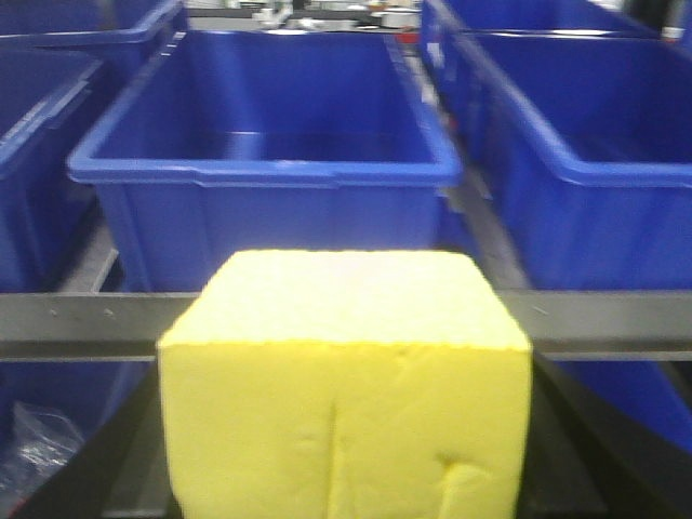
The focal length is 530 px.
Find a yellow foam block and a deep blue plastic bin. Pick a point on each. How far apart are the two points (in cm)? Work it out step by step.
Yellow foam block: pixel (340, 384), depth ≈ 7.8 cm
Deep blue plastic bin: pixel (249, 140), depth ≈ 93.4 cm
Offset in the image plane ≈ 26.1 cm
Depth offset = 93.4 - 7.8 = 85.6 cm
Total distance = sqrt(offset in the image plane^2 + depth offset^2) = sqrt(26.1^2 + 85.6^2) = 89.5 cm
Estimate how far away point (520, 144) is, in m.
0.620
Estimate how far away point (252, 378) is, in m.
0.078
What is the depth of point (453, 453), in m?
0.083
